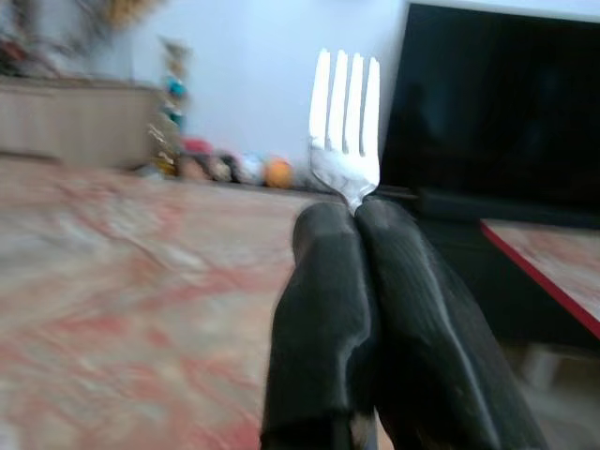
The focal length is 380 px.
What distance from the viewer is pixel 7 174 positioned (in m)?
0.800

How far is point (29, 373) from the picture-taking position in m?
0.282

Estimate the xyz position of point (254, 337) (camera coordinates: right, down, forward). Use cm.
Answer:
(-4.2, 10.5, 35.0)

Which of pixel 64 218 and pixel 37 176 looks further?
pixel 37 176

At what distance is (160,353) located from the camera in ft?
1.038

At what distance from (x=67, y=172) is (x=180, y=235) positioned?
459 millimetres

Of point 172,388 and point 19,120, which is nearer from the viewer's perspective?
point 172,388

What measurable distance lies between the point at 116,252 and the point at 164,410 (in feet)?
0.928

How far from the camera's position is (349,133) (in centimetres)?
12.2

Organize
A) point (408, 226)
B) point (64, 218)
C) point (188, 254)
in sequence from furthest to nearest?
1. point (64, 218)
2. point (188, 254)
3. point (408, 226)

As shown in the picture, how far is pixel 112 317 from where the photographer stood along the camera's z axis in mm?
358

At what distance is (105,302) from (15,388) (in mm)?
119

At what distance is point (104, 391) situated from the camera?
0.272 m

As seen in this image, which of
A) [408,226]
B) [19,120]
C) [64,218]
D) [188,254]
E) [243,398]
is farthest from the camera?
[19,120]

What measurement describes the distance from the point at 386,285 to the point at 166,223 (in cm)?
58.7

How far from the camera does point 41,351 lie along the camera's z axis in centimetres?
30.4

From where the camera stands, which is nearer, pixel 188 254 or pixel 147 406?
pixel 147 406

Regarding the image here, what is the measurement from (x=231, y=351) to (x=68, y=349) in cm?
13.1

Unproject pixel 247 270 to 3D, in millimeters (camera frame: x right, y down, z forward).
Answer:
(-65, 58, 477)

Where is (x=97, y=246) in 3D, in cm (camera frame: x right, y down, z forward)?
(-26.7, 2.9, 50.0)

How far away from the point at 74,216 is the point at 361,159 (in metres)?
0.607

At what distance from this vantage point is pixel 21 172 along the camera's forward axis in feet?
2.679

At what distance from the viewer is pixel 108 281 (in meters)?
0.419
